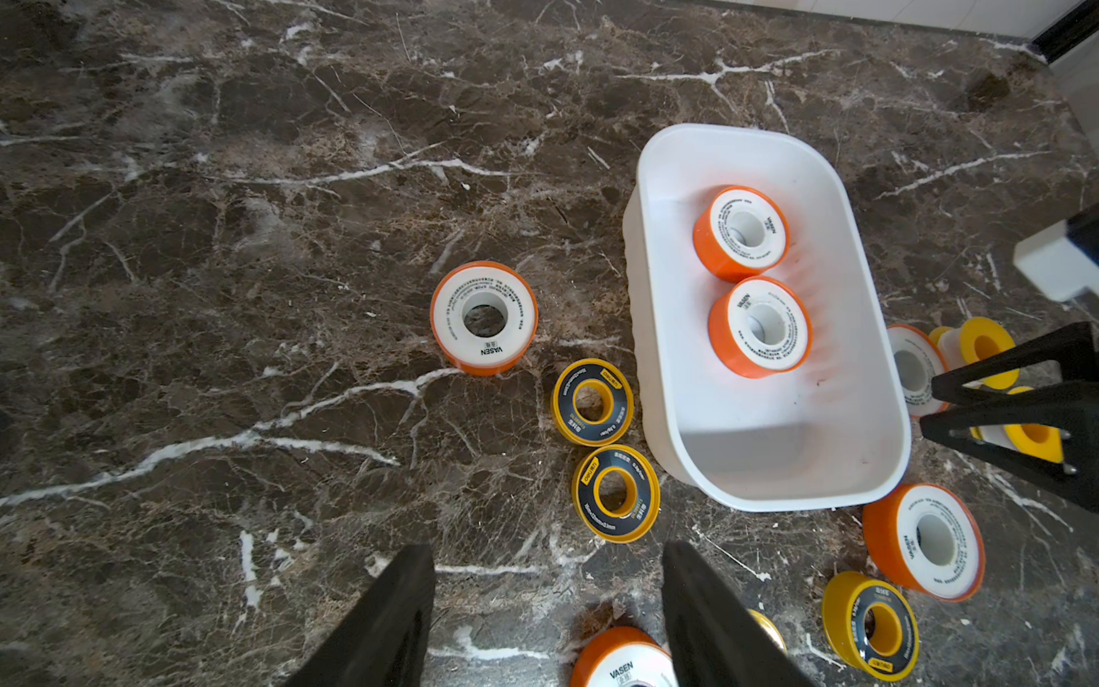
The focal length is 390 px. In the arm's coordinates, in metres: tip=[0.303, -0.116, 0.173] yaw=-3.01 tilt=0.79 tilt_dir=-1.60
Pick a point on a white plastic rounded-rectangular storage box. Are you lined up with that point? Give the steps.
White plastic rounded-rectangular storage box: at (799, 439)
Where the gripper would land if lowered vertically: (503, 507)
Gap right in the image ~ 0.224 m
Gap up in the image ~ 0.043 m
Image right, in the arm's axes = (cos(yaw), sin(yaw)) = (cos(-3.01), sin(-3.01)) = (-0.991, -0.131)
Image up, in the arm's axes = (-sin(yaw), cos(yaw)) = (0.131, -0.991)
Move = gap right * image right + gap up * image up = 0.224 * (-0.991, -0.131) + 0.043 * (0.131, -0.991) = (-0.216, -0.072) m
New position = tip + move = (0.303, -0.116) + (-0.216, -0.072) = (0.087, -0.188) m
Length of the move = sqrt((-0.216)**2 + (-0.072)**2) = 0.228 m
Lined up (within 0.02 m)? 0.228 >= 0.02, so no
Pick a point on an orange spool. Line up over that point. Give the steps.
Orange spool: at (742, 241)
Where the gripper would land if lowered vertically: (503, 507)
Gap right in the image ~ 0.187 m
Gap up in the image ~ 0.189 m
Image right, in the arm's axes = (cos(yaw), sin(yaw)) = (cos(-3.01), sin(-3.01)) = (-0.991, -0.131)
Image up, in the arm's axes = (-sin(yaw), cos(yaw)) = (0.131, -0.991)
Move = gap right * image right + gap up * image up = 0.187 * (-0.991, -0.131) + 0.189 * (0.131, -0.991) = (-0.161, -0.212) m
New position = tip + move = (0.303, -0.116) + (-0.161, -0.212) = (0.142, -0.328) m
Length of the move = sqrt((-0.161)**2 + (-0.212)**2) = 0.266 m
Lined up to begin with (within 0.02 m)? 0.266 >= 0.02, so no
